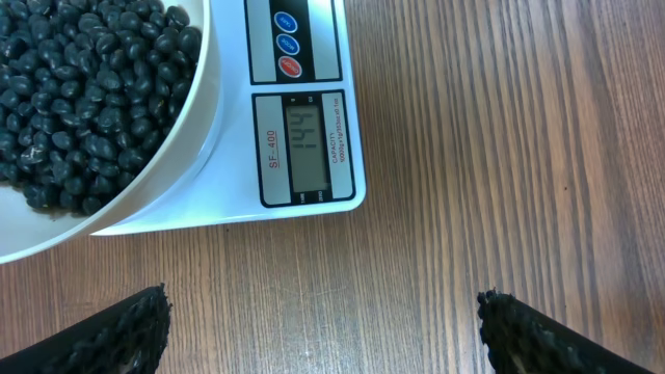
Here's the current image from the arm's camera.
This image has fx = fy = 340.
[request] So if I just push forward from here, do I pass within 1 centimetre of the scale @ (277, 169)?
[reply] no
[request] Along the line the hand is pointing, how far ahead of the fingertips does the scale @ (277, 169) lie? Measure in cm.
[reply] around 11.2 centimetres
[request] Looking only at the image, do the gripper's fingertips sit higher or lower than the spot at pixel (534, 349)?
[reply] higher
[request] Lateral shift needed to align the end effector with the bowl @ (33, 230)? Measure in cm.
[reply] left 13.7 centimetres
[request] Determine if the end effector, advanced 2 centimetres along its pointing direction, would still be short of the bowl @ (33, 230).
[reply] yes
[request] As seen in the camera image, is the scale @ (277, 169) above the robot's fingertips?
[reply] yes
